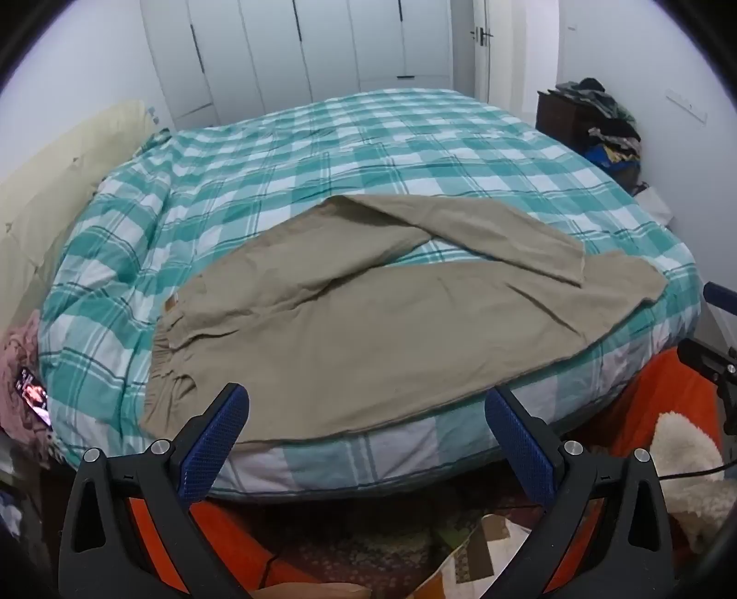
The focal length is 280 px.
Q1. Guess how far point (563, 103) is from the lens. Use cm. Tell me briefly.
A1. The range from the camera to point (563, 103) is 118.2 cm.

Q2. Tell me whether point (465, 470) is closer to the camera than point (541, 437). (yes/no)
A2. No

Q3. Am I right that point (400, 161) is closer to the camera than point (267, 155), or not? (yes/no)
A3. Yes

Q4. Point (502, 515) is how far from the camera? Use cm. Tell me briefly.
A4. The distance between the lens and point (502, 515) is 53.1 cm.

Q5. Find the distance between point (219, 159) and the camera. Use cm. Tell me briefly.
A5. From the lens, point (219, 159) is about 94.0 cm away.

